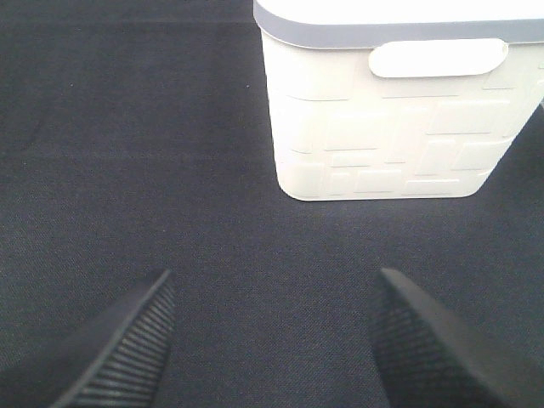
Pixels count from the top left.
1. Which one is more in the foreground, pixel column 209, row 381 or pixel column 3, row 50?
pixel column 209, row 381
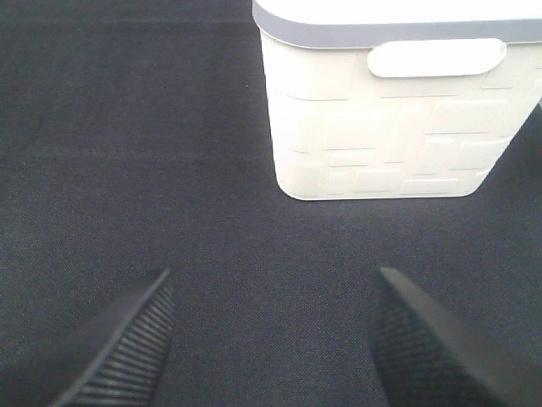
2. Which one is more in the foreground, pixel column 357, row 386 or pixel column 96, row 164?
pixel column 357, row 386
